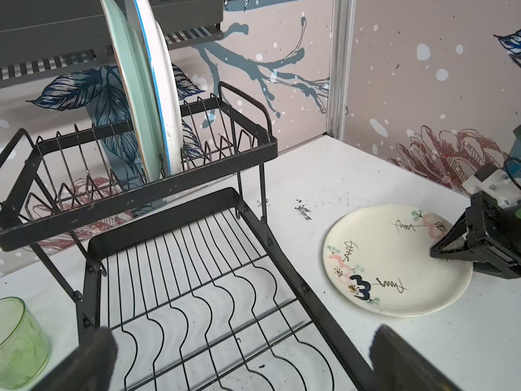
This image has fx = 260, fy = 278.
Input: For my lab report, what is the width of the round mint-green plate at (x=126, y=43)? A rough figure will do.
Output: 2 cm.
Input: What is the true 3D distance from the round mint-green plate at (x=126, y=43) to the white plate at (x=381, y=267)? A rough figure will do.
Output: 45 cm.
